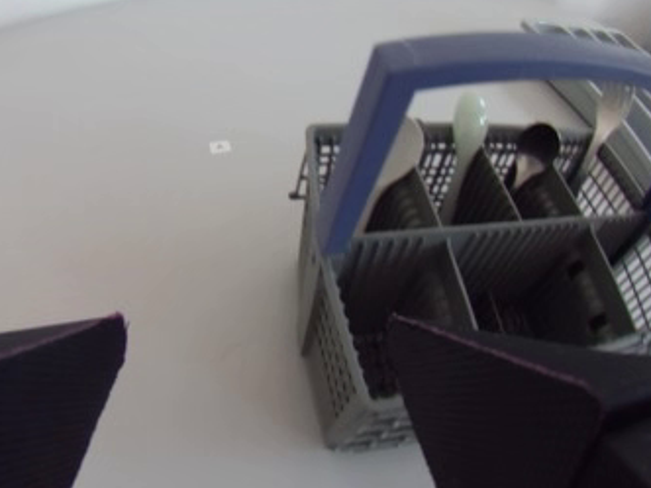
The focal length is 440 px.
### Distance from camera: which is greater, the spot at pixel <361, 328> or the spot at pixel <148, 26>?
the spot at pixel <148, 26>

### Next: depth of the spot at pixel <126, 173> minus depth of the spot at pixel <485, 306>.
around 0.082m

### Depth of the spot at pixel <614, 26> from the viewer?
around 0.965m

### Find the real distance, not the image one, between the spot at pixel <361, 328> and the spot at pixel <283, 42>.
around 0.384m

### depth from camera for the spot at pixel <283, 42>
around 0.504m

